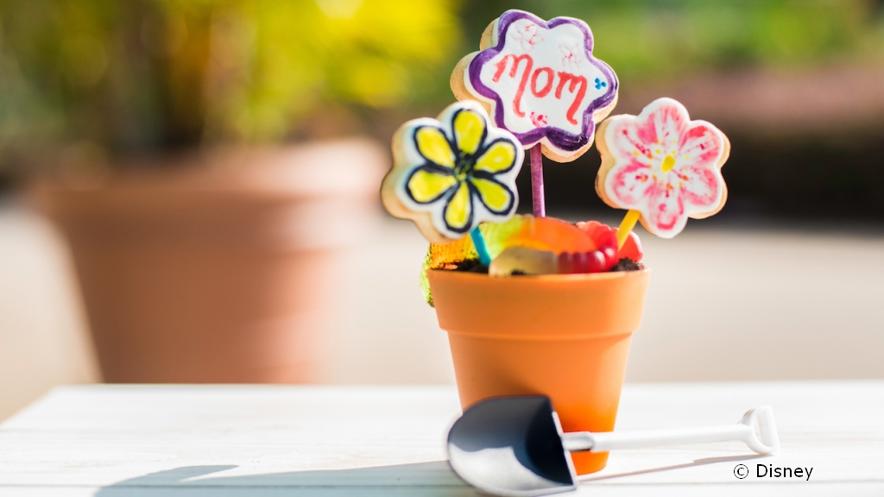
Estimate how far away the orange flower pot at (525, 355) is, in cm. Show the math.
Endpoints: (427, 280), (649, 280)
True size: about 7.6 cm
Apparent size = 649 - 427 = 222 px
Focal length: about 1960 px
Distance from the camera = focal length * true size / apparent size = 1960 * 7.6 / 222 = 67.1 cm
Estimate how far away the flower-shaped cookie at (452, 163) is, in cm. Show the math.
Endpoints: (380, 191), (517, 191)
True size: about 4.7 cm
Apparent size = 517 - 380 = 137 px
Distance from the camera = focal length * true size / apparent size = 1960 * 4.7 / 137 = 67.2 cm
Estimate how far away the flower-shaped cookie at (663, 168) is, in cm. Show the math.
Endpoints: (662, 98), (662, 237)
True size: about 4.9 cm
Apparent size = 237 - 98 = 139 px
Distance from the camera = focal length * true size / apparent size = 1960 * 4.9 / 139 = 69.1 cm
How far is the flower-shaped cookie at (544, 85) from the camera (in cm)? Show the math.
Endpoints: (485, 29), (605, 117)
True size: about 5.3 cm
Apparent size = sqrt((605 - 485)^2 + (117 - 29)^2) = 149 px
Distance from the camera = focal length * true size / apparent size = 1960 * 5.3 / 149 = 69.7 cm
